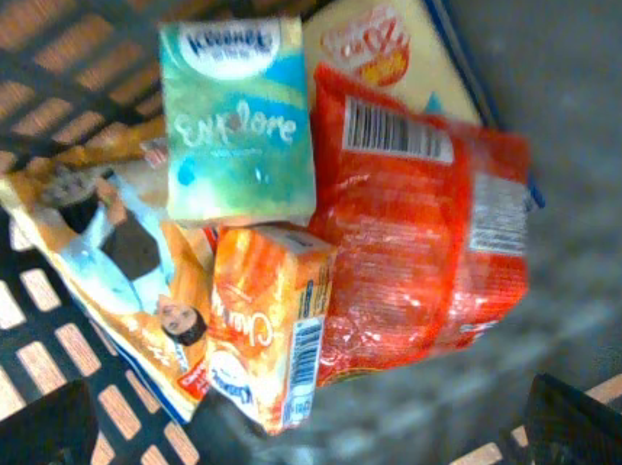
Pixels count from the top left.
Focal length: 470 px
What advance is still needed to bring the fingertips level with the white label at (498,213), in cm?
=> 10.1 cm along the approach axis.
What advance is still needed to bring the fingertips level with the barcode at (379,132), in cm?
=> 10.6 cm along the approach axis.
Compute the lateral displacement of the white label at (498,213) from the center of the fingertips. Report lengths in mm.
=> Approximately 73 mm right.
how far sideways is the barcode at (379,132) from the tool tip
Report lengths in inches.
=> Maybe 1.0 in right.
